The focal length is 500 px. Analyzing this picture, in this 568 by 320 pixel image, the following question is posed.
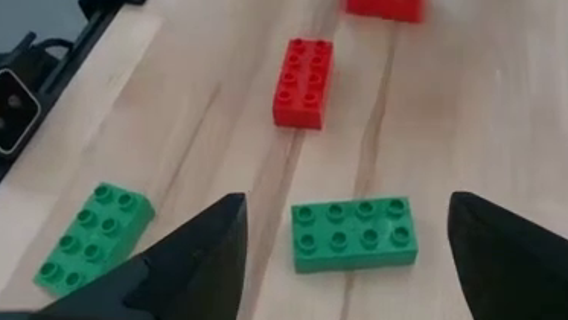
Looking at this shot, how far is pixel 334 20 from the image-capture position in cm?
37.7

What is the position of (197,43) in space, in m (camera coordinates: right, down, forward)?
(-0.067, -0.090, 0.377)

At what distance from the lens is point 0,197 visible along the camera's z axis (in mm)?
314

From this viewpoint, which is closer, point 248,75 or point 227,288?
point 227,288

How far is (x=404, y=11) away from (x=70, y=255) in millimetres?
279

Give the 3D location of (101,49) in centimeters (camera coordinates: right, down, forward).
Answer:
(-14.3, -8.7, 38.4)

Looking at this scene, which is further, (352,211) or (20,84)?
(20,84)

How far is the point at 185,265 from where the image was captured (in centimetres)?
7.2

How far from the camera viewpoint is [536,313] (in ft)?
0.240

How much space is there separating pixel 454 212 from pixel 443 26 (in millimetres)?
295

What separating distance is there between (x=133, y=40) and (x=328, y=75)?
16.6cm

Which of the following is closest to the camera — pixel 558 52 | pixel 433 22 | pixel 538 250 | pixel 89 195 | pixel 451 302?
pixel 538 250

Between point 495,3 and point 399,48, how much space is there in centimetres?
9.2

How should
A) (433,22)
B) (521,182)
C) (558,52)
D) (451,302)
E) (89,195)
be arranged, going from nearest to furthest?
1. (451,302)
2. (521,182)
3. (89,195)
4. (558,52)
5. (433,22)

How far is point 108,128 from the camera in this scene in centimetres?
33.7

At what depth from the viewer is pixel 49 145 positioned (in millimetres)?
334

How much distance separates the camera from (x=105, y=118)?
34.2 cm

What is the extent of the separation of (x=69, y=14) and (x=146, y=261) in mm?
2005

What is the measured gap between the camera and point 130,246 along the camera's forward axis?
0.922 feet

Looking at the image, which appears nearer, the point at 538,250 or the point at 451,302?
the point at 538,250

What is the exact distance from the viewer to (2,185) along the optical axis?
319mm

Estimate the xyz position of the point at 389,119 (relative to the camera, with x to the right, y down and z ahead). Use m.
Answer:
(0.069, -0.027, 0.319)

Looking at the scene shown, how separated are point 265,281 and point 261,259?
1.3 cm
